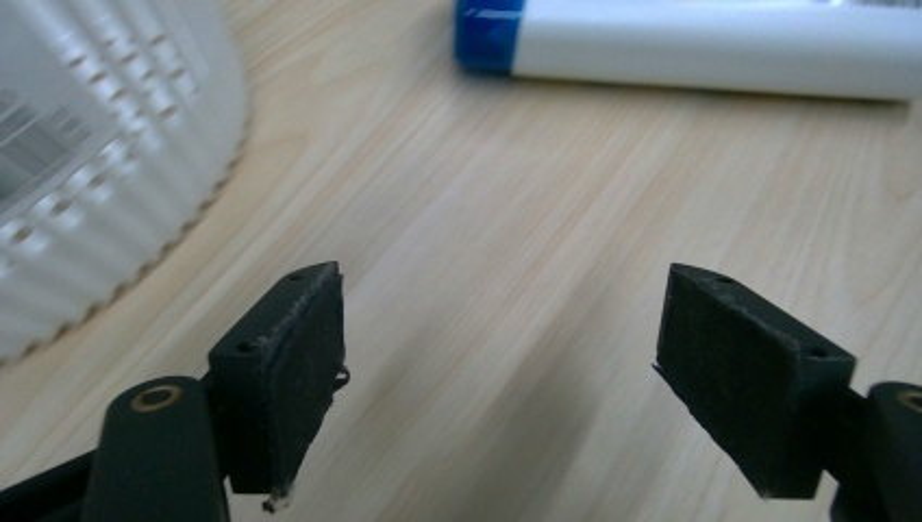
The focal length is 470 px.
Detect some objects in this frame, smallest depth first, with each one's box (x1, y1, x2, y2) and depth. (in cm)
1. white plastic basket: [0, 0, 246, 361]; 9.9 cm
2. white and blue tube: [454, 0, 922, 100]; 14.1 cm

